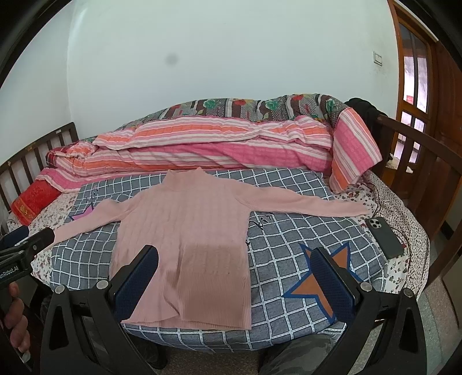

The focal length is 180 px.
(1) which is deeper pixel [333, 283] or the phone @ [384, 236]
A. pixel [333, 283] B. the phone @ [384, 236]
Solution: B
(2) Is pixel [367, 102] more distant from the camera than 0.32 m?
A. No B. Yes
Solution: B
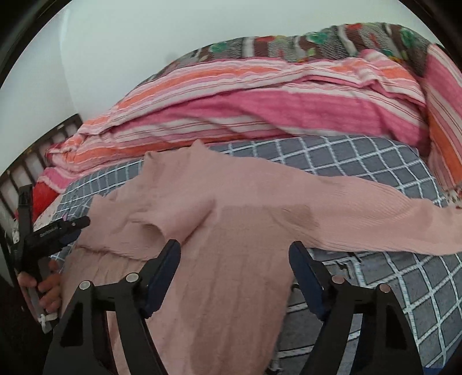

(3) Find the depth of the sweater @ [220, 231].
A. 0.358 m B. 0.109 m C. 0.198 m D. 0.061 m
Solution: C
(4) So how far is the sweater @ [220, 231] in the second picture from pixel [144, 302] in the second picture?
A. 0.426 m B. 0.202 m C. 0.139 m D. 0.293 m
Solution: C
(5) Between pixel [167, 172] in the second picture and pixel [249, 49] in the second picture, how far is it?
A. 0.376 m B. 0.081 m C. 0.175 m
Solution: A
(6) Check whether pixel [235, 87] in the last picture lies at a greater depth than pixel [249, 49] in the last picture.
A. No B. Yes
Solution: A
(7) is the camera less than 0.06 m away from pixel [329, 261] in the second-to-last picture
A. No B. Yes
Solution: A
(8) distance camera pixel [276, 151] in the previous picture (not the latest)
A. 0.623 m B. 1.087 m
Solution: A
